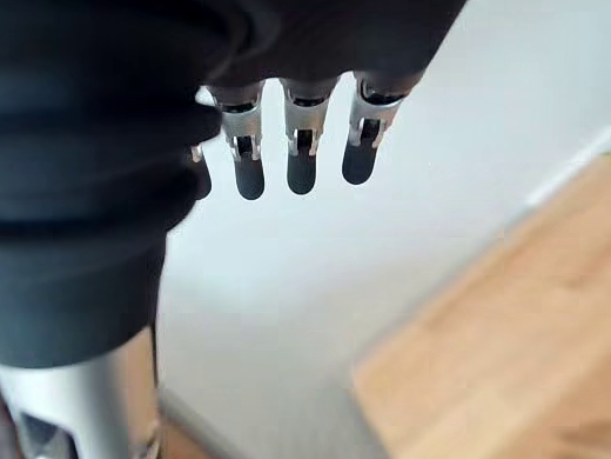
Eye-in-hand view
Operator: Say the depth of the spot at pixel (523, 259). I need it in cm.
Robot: 55.8 centimetres
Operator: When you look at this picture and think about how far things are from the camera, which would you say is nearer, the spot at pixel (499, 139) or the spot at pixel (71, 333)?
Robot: The spot at pixel (71, 333)
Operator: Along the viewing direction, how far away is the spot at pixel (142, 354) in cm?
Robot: 7.6 centimetres
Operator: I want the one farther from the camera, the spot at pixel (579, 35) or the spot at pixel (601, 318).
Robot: The spot at pixel (579, 35)
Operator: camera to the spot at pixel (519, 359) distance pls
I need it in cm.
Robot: 43.3 centimetres
